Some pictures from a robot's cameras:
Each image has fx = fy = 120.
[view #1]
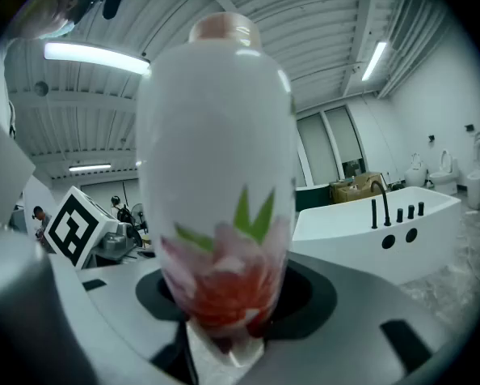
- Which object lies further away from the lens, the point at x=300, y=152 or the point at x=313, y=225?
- The point at x=300, y=152, by depth.
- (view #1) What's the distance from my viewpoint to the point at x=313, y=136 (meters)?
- Somewhere near 3.26 m.
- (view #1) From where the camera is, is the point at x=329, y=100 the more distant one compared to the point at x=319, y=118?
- No.
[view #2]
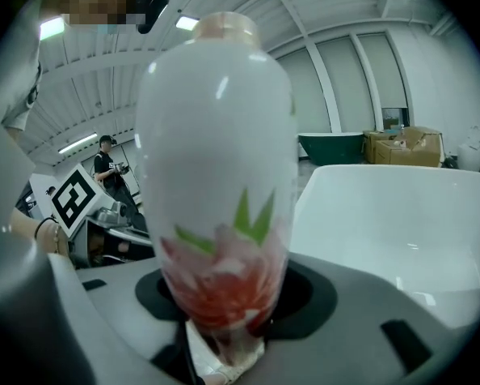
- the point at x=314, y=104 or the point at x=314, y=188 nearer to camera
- The point at x=314, y=188 is nearer.
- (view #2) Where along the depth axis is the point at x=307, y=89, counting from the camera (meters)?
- About 2.10 m from the camera.
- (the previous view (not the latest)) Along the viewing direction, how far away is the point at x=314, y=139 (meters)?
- Its depth is about 3.26 m.
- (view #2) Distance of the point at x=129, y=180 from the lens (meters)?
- I'd estimate 4.01 m.
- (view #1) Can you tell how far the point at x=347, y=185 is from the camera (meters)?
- It's roughly 2.32 m from the lens.
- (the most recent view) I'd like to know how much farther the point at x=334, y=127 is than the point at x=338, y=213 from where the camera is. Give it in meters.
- It's 1.61 m farther away.
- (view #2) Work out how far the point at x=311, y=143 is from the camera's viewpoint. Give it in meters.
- Its depth is about 2.03 m.
